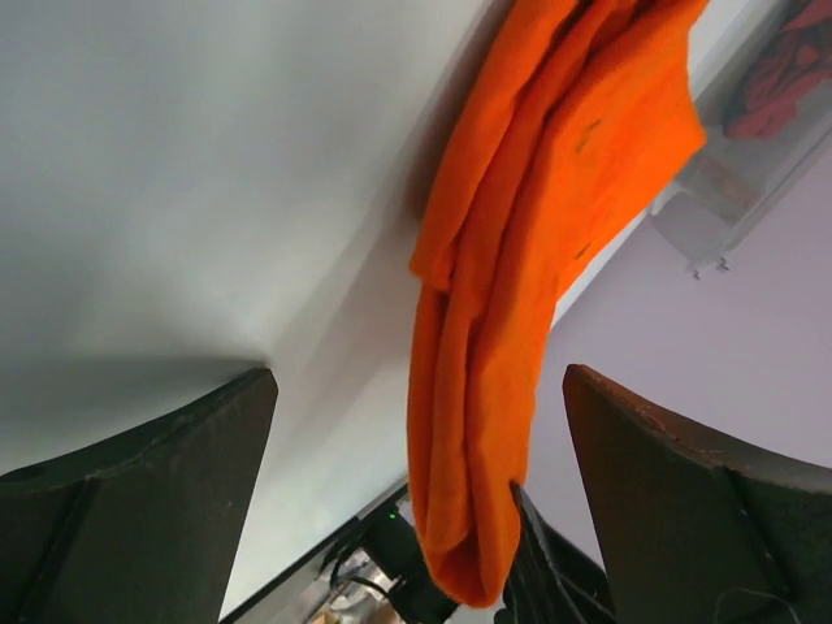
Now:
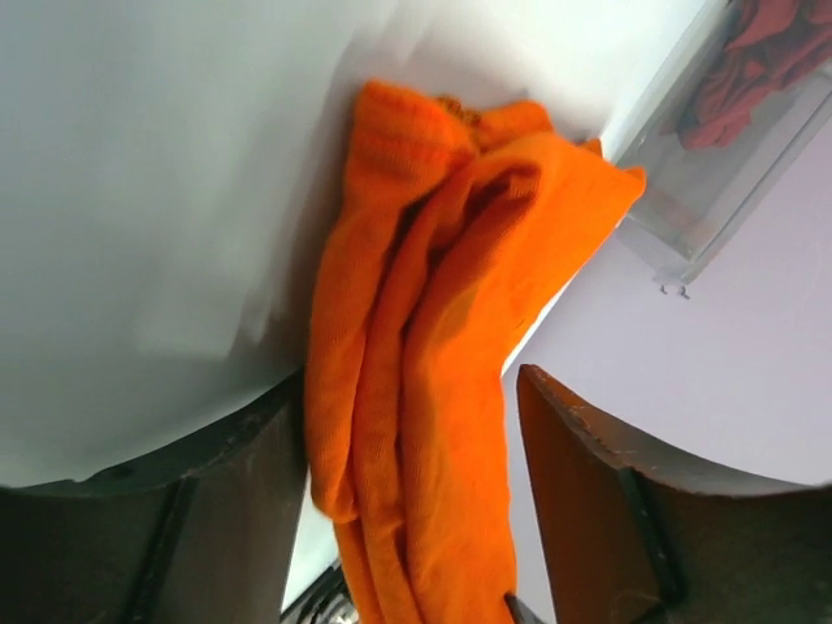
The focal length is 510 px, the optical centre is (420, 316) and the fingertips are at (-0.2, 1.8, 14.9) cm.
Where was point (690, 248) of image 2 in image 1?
[739, 218]
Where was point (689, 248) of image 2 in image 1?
[737, 219]
